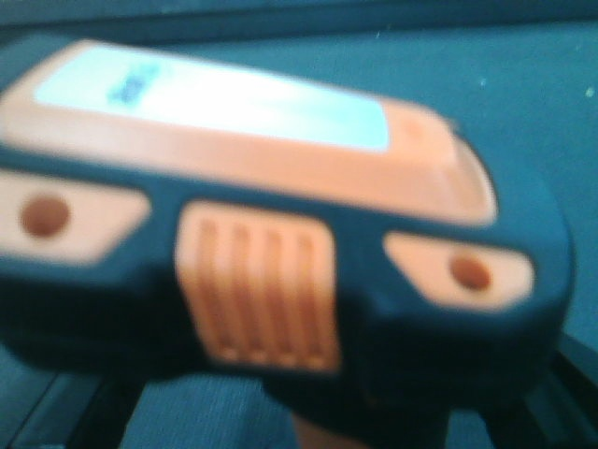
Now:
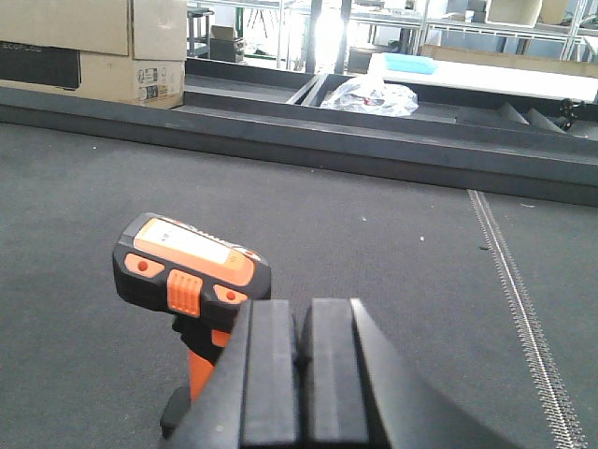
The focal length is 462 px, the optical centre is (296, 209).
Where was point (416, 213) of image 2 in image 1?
[558, 61]
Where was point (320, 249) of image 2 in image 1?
hidden
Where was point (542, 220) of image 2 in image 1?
out of view
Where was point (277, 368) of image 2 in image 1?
moved
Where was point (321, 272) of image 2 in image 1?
hidden
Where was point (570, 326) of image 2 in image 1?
out of view
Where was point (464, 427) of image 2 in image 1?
on the gripper
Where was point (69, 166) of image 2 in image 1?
hidden
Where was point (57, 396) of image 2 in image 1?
out of view
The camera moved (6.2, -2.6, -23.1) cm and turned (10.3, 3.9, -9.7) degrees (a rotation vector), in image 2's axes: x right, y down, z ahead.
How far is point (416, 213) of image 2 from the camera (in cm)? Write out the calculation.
Same point in image 1: (558, 61)
Lens distortion: small
Corrected for the turn = (558, 61) rotated by (-10.3, -3.9, 9.7) degrees = (524, 192)
Parallax in x = 524 - 416 = 108 px
Pixels from centre = 524 - 296 = 228 px
Depth = (focal length × move right - pixels from centre × move ahead) / parallax = (462 × 6.2 - 228 × (-23.1)) / 108 = (2864.4 - (-5266.8)) / 108 = 8131.2 / 108 = 75.3 cm
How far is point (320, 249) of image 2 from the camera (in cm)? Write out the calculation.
Same point in image 1: hidden, so can't triangulate
Estimated depth ≈ 65.0 cm
